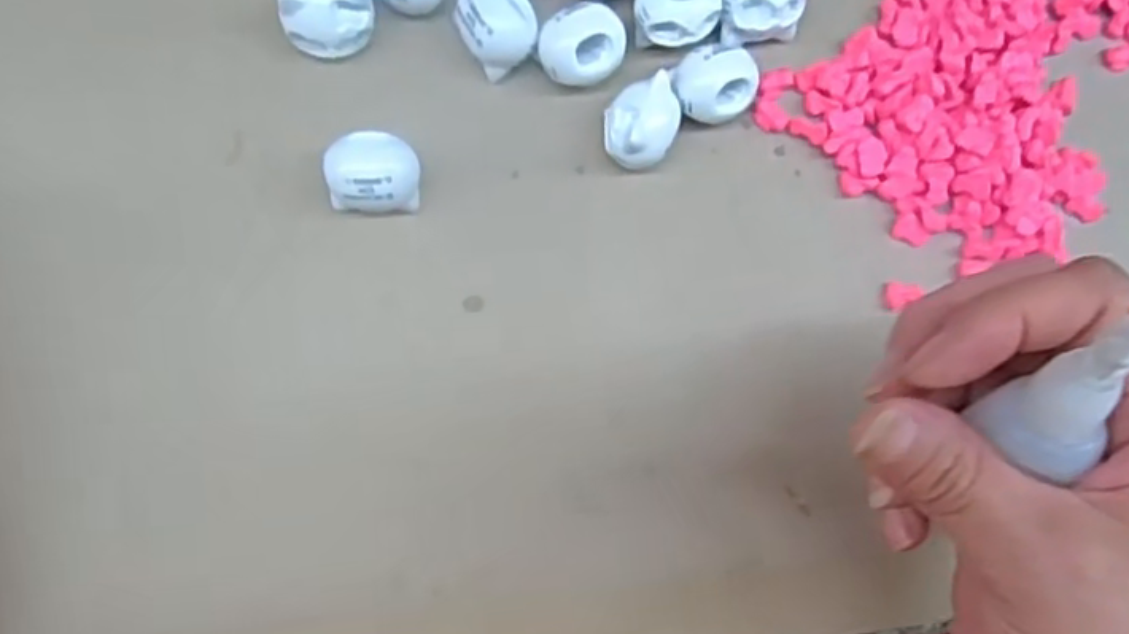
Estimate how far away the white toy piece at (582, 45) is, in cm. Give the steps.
Edge pixels: (537, 44), (627, 44)
True size ≈ 2.7 cm
Apparent size = 627 - 537 = 90 px
Focal length ≈ 920 px
Distance from the camera = focal length · true size / apparent size = 920 · 2.7 / 90 = 27.6 cm
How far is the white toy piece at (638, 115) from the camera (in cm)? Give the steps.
Edge pixels: (642, 79), (642, 171)
True size ≈ 2.8 cm
Apparent size = 171 - 79 = 92 px
Distance from the camera = focal length · true size / apparent size = 920 · 2.8 / 92 = 28.0 cm
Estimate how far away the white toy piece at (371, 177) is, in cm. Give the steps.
Edge pixels: (322, 172), (421, 172)
True size ≈ 2.8 cm
Apparent size = 421 - 322 = 99 px
Distance from the camera = focal length · true size / apparent size = 920 · 2.8 / 99 = 26.0 cm
